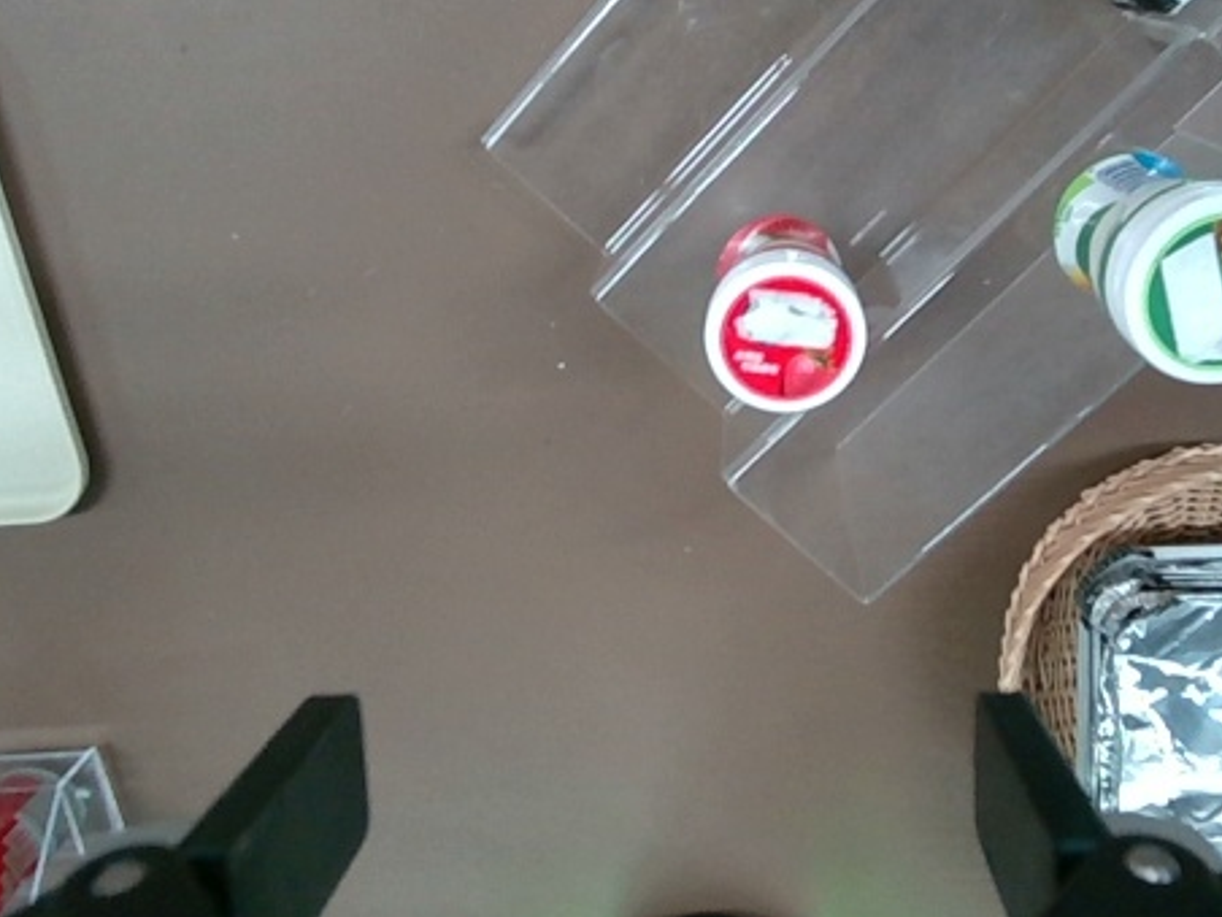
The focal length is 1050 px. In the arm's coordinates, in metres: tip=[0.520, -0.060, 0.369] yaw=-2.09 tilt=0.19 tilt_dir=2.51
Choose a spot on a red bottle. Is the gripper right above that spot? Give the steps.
Red bottle: at (785, 315)
Going straight down, the gripper lands at: (725, 313)
Gap right in the picture ≈ 0.020 m
Gap up in the picture ≈ -0.001 m
Picture right, in the arm's axes = (cos(yaw), sin(yaw)) = (cos(-2.09), sin(-2.09)) = (-0.496, -0.868)
Picture up, in the arm's axes = (-sin(yaw), cos(yaw)) = (0.868, -0.496)
Move = gap right * picture right + gap up * picture up = 0.020 * (-0.496, -0.868) + (-0.001) * (0.868, -0.496) = (-0.011, -0.017) m
Goal = tip + move = (0.520, -0.060) + (-0.011, -0.017) = (0.509, -0.077) m
Length of the move = sqrt((-0.011)^2 + (-0.017)^2) = 0.02025 m
Lined up (within 0.02 m)? 0.02025 >= 0.02, so no
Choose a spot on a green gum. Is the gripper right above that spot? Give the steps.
Green gum: at (1196, 266)
Going straight down, the gripper lands at: (725, 313)
Gap right in the picture ≈ 0.130 m
Gap up in the picture ≈ 0.030 m
Picture right, in the arm's axes = (cos(yaw), sin(yaw)) = (cos(-2.09), sin(-2.09)) = (-0.496, -0.868)
Picture up, in the arm's axes = (-sin(yaw), cos(yaw)) = (0.868, -0.496)
Move = gap right * picture right + gap up * picture up = 0.130 * (-0.496, -0.868) + 0.030 * (0.868, -0.496) = (-0.038, -0.128) m
Goal = tip + move = (0.520, -0.060) + (-0.038, -0.128) = (0.482, -0.188) m
Length of the move = sqrt((-0.038)^2 + (-0.128)^2) = 0.134 m
Lined up (within 0.02 m)? 0.134 >= 0.02, so no
